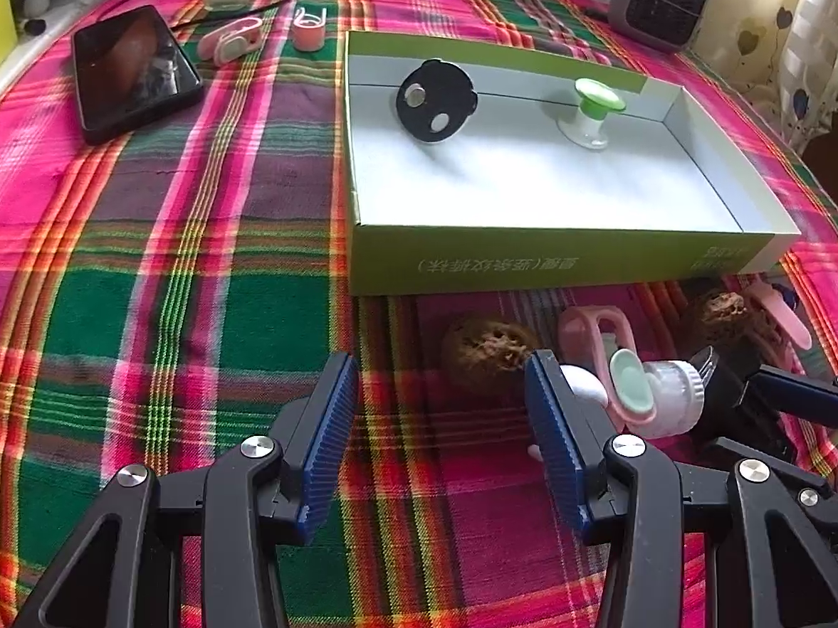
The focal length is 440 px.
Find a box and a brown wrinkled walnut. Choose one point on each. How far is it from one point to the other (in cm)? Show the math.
Box: at (505, 205), depth: about 19.5 cm
Brown wrinkled walnut: at (485, 352), depth: about 12.2 cm
Difference in the image plane: about 5.2 cm
Depth difference = 19.5 - 12.2 = 7.3 cm
Total distance = sqrt(difference in the image plane^2 + depth difference^2) = sqrt(5.2^2 + 7.3^2) = 9.0 cm
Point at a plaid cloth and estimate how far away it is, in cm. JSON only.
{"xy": [86, 311], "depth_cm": 12.0}
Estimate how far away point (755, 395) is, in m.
0.140
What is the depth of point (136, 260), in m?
0.138
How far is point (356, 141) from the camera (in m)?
0.202
